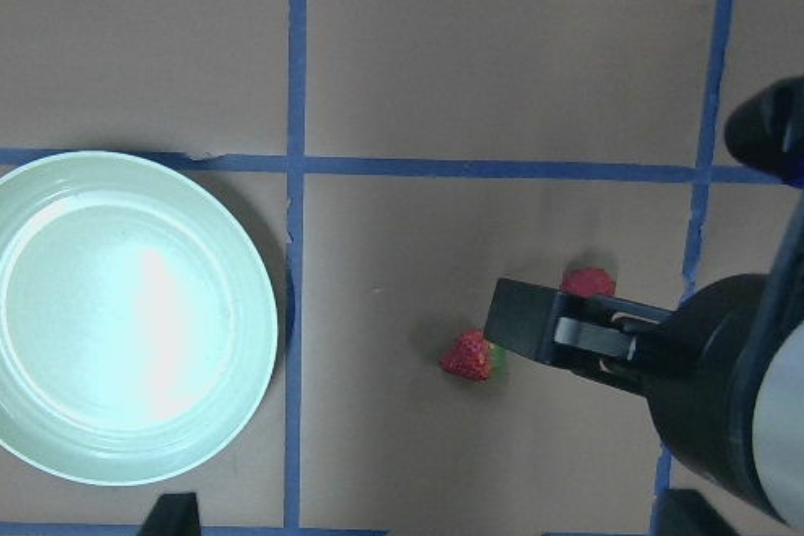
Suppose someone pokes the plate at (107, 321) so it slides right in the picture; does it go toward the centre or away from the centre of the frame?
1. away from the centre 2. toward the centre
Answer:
2. toward the centre
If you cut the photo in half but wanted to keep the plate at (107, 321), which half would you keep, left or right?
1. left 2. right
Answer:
1. left
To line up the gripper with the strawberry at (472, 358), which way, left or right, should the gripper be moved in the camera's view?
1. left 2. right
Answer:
2. right
